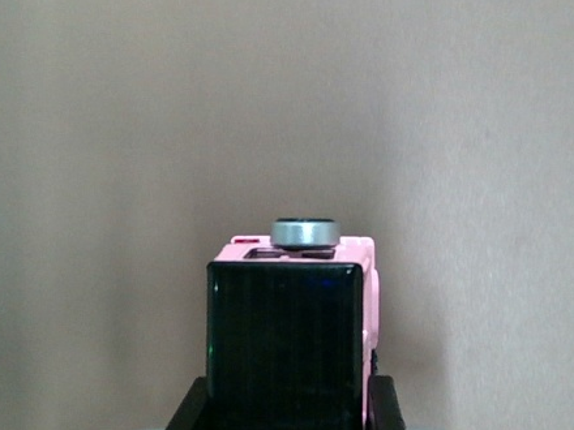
How far away from the viewer does point (25, 185) sit? In inches, please.
8.0 inches
How far away from the viewer does point (523, 329) sit? In inches, please.
6.9 inches
How far away from the viewer does point (181, 125) sit? In inches, please.
7.7 inches
How far away from the viewer does point (463, 94) sit? In inches, please.
7.1 inches
How far away from the viewer does point (384, 269) sit? In inches, please.
7.2 inches
